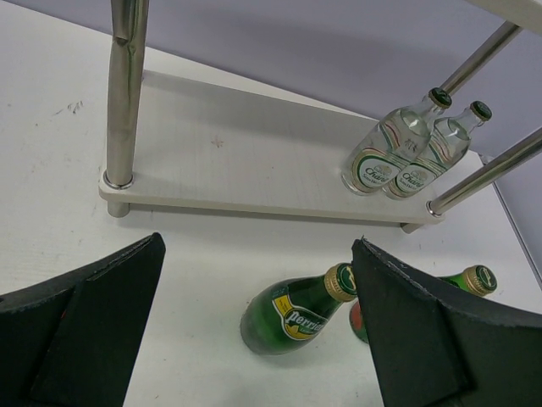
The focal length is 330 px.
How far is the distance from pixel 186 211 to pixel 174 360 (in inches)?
7.03

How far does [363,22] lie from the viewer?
0.539 metres

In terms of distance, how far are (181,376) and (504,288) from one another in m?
0.580

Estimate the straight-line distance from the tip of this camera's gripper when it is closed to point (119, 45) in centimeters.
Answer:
16.8

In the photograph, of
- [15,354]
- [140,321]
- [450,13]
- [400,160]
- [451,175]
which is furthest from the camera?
[451,175]

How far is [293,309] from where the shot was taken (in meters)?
0.286

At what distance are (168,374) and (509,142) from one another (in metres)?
0.897

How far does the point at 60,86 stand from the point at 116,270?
0.461 meters

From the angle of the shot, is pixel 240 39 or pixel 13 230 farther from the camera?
pixel 240 39

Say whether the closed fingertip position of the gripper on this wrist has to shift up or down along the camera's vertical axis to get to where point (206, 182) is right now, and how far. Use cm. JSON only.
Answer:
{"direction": "up", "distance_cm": 4.5}

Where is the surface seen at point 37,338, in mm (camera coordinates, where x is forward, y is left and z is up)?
(71, 50, -29)

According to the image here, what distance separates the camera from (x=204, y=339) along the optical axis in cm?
36.3

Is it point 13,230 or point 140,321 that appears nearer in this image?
point 140,321

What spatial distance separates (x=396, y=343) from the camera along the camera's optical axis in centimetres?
9.6

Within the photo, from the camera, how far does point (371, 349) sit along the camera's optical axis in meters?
0.120

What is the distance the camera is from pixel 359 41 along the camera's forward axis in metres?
0.567

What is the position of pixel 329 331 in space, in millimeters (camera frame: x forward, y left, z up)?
(424, -77, -162)

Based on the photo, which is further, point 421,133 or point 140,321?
point 421,133

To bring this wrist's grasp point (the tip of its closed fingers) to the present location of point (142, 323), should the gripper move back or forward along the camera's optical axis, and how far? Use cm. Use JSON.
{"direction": "back", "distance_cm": 2.1}

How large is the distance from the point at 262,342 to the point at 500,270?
20.79 inches

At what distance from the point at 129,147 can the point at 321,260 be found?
0.974ft

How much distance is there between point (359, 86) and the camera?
2.123 ft

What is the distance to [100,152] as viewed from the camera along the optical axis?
16.83 inches

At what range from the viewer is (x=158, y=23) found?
1.735ft

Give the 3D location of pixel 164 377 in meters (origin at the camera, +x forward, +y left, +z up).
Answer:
(0.331, 0.106, -0.173)

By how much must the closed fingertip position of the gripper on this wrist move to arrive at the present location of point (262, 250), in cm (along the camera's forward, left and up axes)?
(29.8, 0.3, -4.3)

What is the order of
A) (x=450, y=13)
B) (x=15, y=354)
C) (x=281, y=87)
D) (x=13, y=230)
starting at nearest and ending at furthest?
(x=15, y=354)
(x=13, y=230)
(x=450, y=13)
(x=281, y=87)
